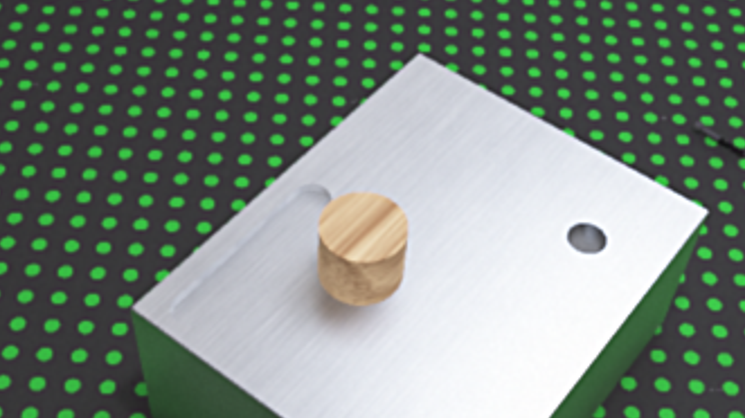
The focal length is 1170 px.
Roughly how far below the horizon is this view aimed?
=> around 50°
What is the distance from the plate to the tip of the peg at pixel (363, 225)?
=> around 3 cm
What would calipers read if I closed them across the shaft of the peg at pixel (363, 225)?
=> around 3 cm
